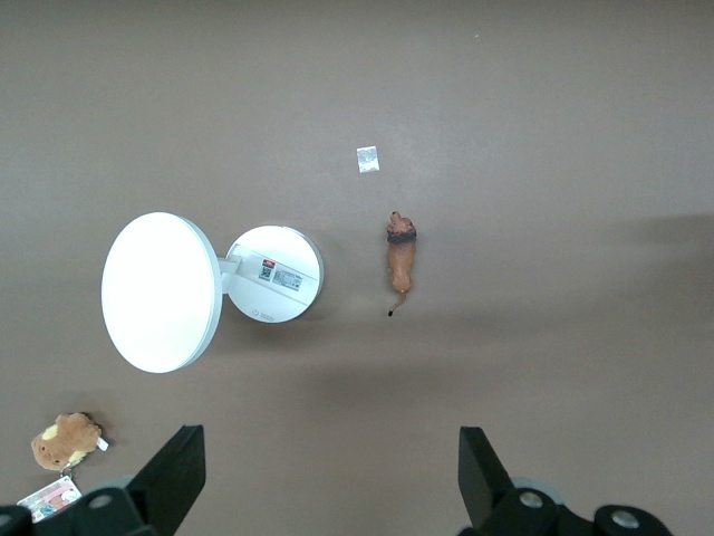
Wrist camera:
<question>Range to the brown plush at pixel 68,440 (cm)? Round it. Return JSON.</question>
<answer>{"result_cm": 56}</answer>
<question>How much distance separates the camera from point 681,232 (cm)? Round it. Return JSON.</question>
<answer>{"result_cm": 52}</answer>
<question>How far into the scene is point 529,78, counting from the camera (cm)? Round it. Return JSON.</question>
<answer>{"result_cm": 51}</answer>
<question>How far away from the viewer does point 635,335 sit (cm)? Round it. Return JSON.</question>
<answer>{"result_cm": 54}</answer>
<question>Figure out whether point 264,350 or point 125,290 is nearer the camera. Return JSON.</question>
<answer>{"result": "point 125,290"}</answer>
